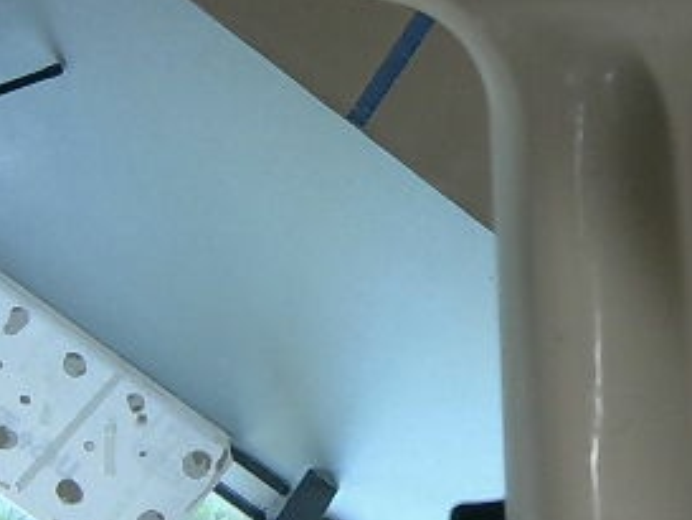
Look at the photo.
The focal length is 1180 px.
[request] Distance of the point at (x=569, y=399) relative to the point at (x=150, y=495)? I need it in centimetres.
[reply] 192.0 cm.
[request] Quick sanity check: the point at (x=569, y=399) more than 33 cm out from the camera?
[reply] No.
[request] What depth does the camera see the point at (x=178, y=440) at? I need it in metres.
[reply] 2.036 m.
